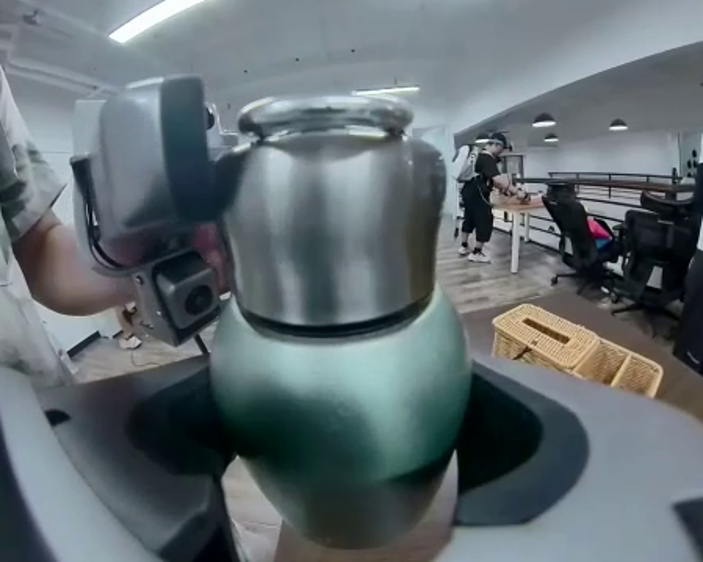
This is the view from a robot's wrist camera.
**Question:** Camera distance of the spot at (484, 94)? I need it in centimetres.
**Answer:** Around 354.4 cm.

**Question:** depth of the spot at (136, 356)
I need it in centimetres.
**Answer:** It's about 188.0 cm away.

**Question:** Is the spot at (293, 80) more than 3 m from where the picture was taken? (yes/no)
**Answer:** Yes.

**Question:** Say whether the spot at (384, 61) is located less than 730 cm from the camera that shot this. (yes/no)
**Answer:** Yes.

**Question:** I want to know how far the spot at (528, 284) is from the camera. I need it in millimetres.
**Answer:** 2268 mm, roughly.

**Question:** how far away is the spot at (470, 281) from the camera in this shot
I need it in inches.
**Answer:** Roughly 102.5 in from the viewpoint.

